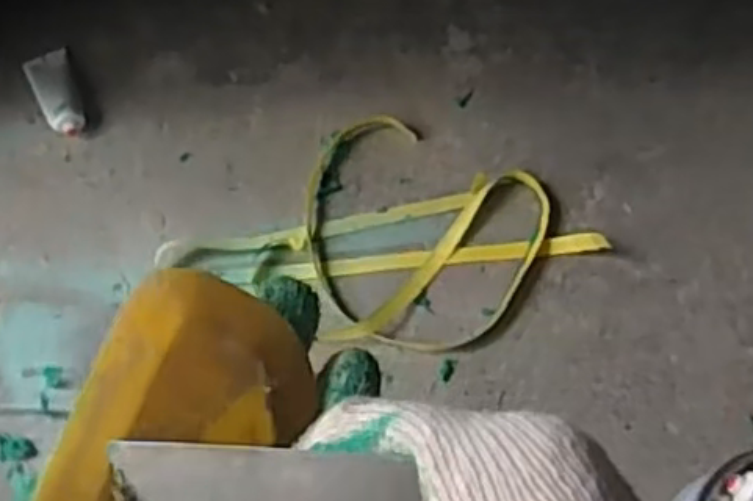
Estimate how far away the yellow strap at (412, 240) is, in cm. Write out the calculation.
Edges: (157, 267), (612, 246)
True size ≈ 41.4 cm
Size in the image = sqrt((612 - 157)^2 + (267 - 246)^2) = 455 px
Focal length ≈ 960 px
Distance = focal length * true size / size in the image = 960 * 41.4 / 455 = 87.3 cm
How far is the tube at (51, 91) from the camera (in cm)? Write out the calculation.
Edges: (45, 53), (70, 136)
True size ≈ 8.6 cm
Size in the image = sqrt((70 - 45)^2 + (136 - 53)^2) = 87 px
Distance = focal length * true size / size in the image = 960 * 8.6 / 87 = 94.9 cm
